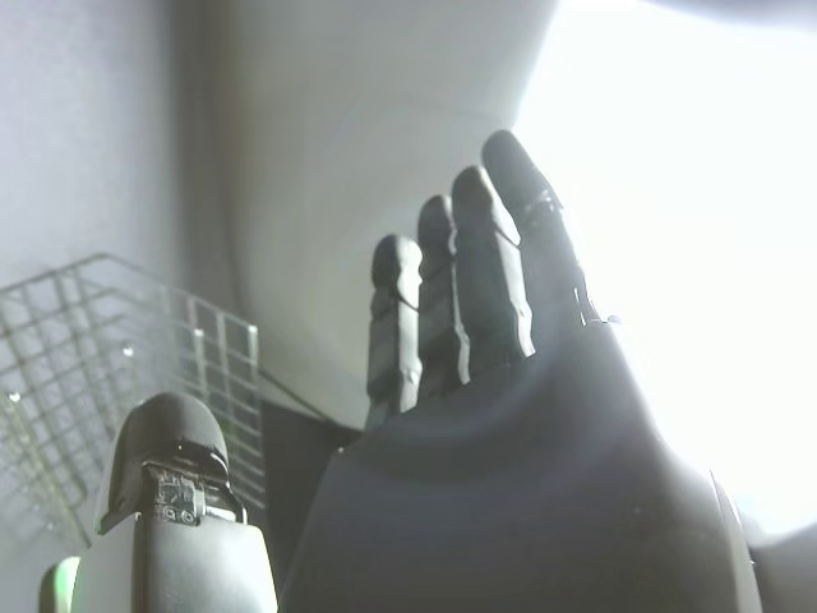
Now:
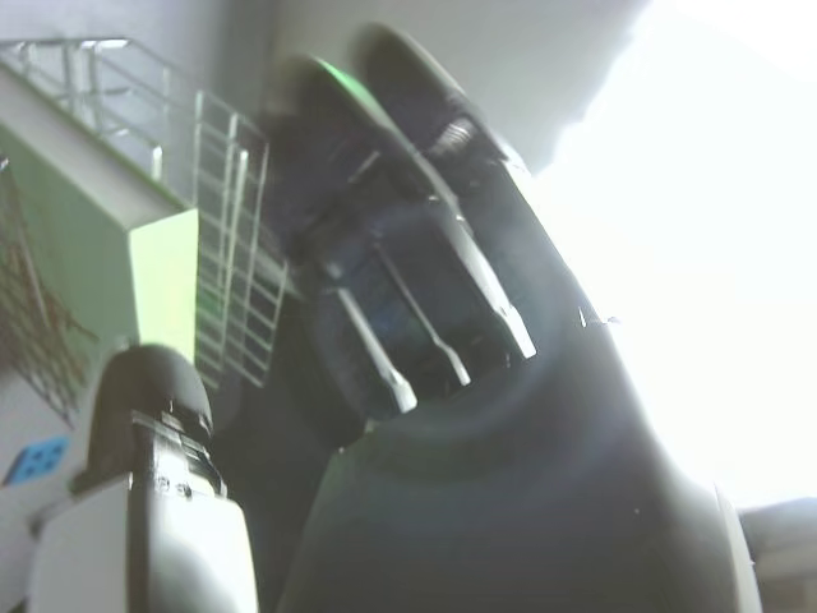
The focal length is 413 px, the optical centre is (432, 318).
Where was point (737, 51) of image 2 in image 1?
[600, 140]
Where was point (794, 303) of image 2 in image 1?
[741, 329]
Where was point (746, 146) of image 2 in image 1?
[638, 209]
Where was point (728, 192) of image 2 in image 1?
[638, 248]
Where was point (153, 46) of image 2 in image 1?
[127, 251]
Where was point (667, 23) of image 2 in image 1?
[534, 133]
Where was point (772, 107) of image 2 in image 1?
[648, 175]
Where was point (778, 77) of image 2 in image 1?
[642, 151]
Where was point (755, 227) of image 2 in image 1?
[675, 272]
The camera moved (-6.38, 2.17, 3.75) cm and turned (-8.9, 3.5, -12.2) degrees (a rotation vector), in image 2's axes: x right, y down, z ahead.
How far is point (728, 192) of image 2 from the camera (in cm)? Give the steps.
In image 1: (638, 248)
Lens distortion: small
Corrected for the turn = (638, 248) rotated by (8.9, -3.5, 12.2) degrees = (630, 227)
Shift in x = 630 - 728 = -98 px
Pixels from centre = 630 - 432 = 198 px
Depth = (focal length · move right - pixels from centre · move ahead) / shift = (413 · (-6.38) - 198 · 3.75) / (-98) = (-2634.94 - 742.5) / (-98) = -3377.44 / (-98) = 34.5 cm
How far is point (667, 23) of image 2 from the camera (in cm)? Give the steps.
In image 1: (534, 133)
Lens distortion: small
Corrected for the turn = (534, 133) rotated by (8.9, -3.5, 12.2) degrees = (561, 80)
Shift in x = 561 - 667 = -106 px
Pixels from centre = 561 - 432 = 129 px
Depth = (focal length · move right - pixels from centre · move ahead) / shift = (413 · (-6.38) - 129 · 3.75) / (-106) = (-2634.94 - 483.75) / (-106) = -3118.69 / (-106) = 29.4 cm
